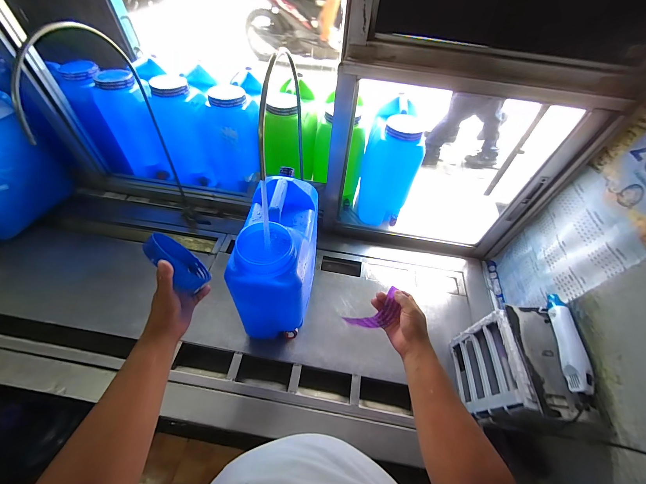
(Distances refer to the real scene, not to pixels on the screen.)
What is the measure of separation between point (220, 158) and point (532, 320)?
43.86 inches

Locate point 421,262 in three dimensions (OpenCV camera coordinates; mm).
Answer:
(371, 75, 1038)

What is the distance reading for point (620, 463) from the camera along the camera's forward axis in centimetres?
49.1

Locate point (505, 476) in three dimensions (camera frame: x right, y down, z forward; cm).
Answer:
(23.3, 29.9, 35.3)

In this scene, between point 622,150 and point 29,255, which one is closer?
point 622,150

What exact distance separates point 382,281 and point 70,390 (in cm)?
92.6

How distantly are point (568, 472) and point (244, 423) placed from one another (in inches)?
29.36

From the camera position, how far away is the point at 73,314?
31.80 inches

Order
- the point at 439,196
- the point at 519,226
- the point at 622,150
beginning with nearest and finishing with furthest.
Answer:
the point at 622,150 → the point at 519,226 → the point at 439,196

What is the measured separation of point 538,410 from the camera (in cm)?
53.2

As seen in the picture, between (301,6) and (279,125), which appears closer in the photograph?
(279,125)

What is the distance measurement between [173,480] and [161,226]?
0.993 meters

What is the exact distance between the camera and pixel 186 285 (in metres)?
0.522

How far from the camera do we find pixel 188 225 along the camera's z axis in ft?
3.620

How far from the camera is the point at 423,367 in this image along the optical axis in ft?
1.524

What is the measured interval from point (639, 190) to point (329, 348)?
0.800 m

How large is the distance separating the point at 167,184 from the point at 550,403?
4.495ft

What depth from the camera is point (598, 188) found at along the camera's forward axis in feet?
2.174

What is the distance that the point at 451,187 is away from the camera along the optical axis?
4.844 ft

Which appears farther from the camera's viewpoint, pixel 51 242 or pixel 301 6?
pixel 301 6

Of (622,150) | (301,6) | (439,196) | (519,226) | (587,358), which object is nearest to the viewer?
(587,358)

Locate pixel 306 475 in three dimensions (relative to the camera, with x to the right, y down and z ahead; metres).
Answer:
(-0.019, 0.279, 0.332)

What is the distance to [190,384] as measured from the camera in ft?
2.437
